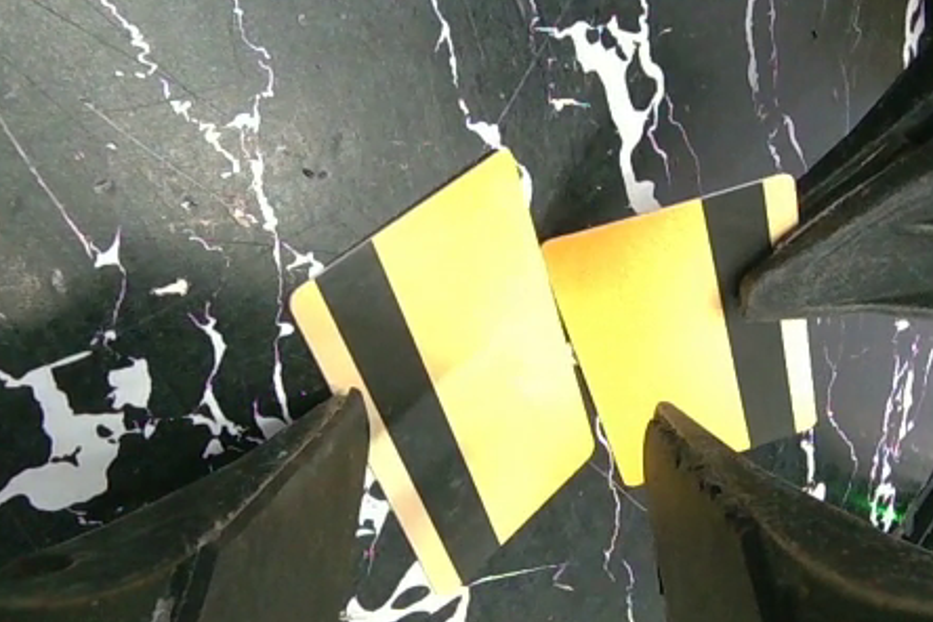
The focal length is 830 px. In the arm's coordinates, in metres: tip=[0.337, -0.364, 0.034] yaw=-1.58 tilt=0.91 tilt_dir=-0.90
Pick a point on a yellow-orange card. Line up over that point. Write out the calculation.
Yellow-orange card: at (431, 318)
Going straight down, the gripper lands at: (427, 385)
Error right in the picture ≈ 0.002 m
Error up in the picture ≈ 0.014 m
Picture right, in the arm's axes = (cos(yaw), sin(yaw)) = (cos(-1.58), sin(-1.58)) = (-0.009, -1.000)
Picture up, in the arm's axes = (-sin(yaw), cos(yaw)) = (1.000, -0.009)
Move = error right × picture right + error up × picture up = 0.002 × (-0.009, -1.000) + 0.014 × (1.000, -0.009) = (0.014, -0.002) m
New position = tip + move = (0.337, -0.364) + (0.014, -0.002) = (0.351, -0.366) m
Distance to move = √(0.014² + (-0.002)²) = 0.014 m
Lined up already (within 0.02 m)? 0.014 < 0.02, so yes
